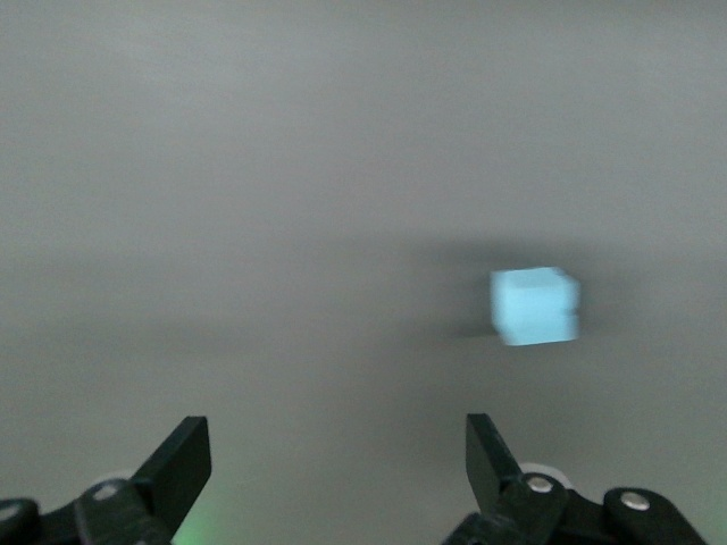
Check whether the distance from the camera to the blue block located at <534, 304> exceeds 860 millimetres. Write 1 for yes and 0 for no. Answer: 0
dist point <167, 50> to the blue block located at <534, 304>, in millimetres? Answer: 444
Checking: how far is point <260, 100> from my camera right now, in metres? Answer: 0.443
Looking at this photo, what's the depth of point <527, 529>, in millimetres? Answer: 88
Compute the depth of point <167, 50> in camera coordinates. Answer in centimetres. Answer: 43.3
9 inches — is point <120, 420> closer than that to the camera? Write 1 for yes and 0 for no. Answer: 0
